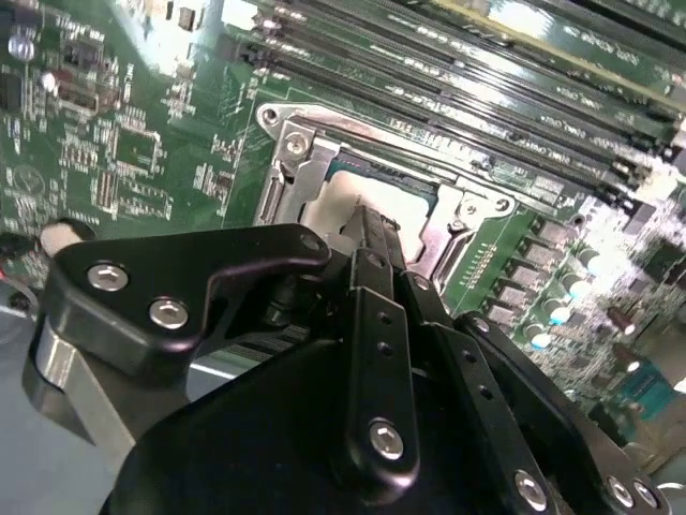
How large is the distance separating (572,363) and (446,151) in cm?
12.5

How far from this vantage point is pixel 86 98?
142 millimetres

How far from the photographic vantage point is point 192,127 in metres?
0.16

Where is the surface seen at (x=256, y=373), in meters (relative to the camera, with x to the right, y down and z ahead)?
(-0.015, 0.021, 0.073)

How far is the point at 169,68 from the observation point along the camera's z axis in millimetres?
149

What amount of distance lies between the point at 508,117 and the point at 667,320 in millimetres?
121

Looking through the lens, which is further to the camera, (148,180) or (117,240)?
(148,180)

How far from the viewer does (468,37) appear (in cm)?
13.9

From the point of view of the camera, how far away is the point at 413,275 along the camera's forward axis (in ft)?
0.43

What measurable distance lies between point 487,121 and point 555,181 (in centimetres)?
3.6

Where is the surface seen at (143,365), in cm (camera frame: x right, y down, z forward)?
(-3.1, 1.7, 6.6)

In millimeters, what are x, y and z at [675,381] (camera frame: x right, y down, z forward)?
(135, 51, 170)

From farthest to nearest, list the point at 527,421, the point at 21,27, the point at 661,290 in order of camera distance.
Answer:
the point at 661,290
the point at 21,27
the point at 527,421

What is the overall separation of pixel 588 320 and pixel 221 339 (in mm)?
169

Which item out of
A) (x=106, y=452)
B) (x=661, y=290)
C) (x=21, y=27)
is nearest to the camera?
(x=106, y=452)

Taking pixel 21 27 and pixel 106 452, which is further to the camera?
pixel 21 27

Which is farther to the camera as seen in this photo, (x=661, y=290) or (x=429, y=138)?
(x=661, y=290)

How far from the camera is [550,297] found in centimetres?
18.6

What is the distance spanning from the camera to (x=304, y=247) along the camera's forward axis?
0.11 meters

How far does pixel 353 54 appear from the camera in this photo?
0.468 ft

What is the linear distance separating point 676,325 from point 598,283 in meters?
0.04

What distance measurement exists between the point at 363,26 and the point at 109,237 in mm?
133

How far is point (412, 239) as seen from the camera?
0.556ft
